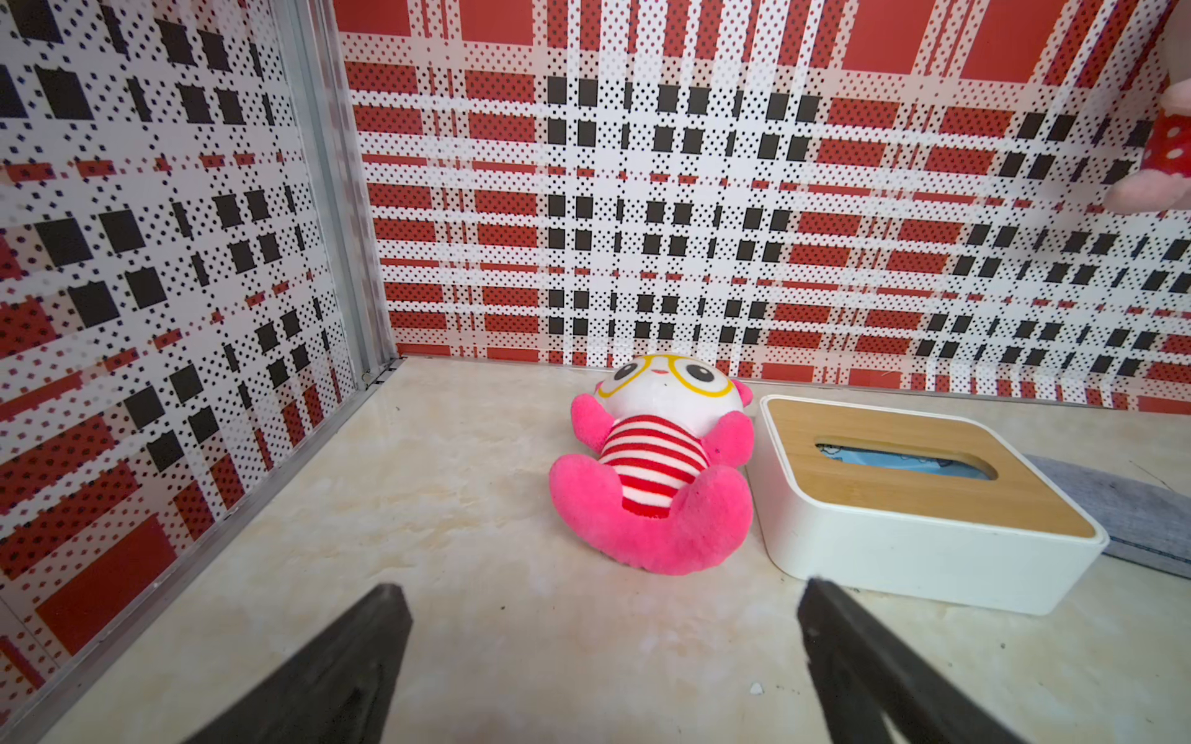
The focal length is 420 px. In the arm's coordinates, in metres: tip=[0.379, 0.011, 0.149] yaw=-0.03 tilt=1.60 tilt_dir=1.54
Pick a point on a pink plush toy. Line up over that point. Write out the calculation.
Pink plush toy: at (650, 476)
Going straight down, the gripper lands: below the picture
Error right in the picture ≈ 0.033 m
Error up in the picture ≈ 0.138 m
Picture right, in the arm's axes = (cos(yaw), sin(yaw)) = (cos(-0.03), sin(-0.03)) = (1.000, -0.030)
Picture up, in the arm's axes = (-sin(yaw), cos(yaw)) = (0.030, 1.000)
Move = error right × picture right + error up × picture up = 0.033 × (1.000, -0.030) + 0.138 × (0.030, 1.000) = (0.037, 0.137) m
Goal = tip + move = (0.379, 0.011) + (0.037, 0.137) = (0.416, 0.148) m
Length of the move = √(0.037² + 0.137²) = 0.142 m
Lined up before the move (within 0.02 m)? 0.142 ≥ 0.02, so no
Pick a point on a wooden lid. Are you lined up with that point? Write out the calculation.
Wooden lid: at (915, 509)
Going straight down, the gripper lands: below the picture
Error right in the picture ≈ 0.190 m
Error up in the picture ≈ 0.127 m
Picture right, in the arm's axes = (cos(yaw), sin(yaw)) = (cos(-0.03), sin(-0.03)) = (1.000, -0.030)
Picture up, in the arm's axes = (-sin(yaw), cos(yaw)) = (0.030, 1.000)
Move = error right × picture right + error up × picture up = 0.190 × (1.000, -0.030) + 0.127 × (0.030, 1.000) = (0.194, 0.121) m
Goal = tip + move = (0.379, 0.011) + (0.194, 0.121) = (0.573, 0.132) m
Length of the move = √(0.194² + 0.121²) = 0.229 m
Lined up (within 0.02 m)? 0.229 ≥ 0.02, so no
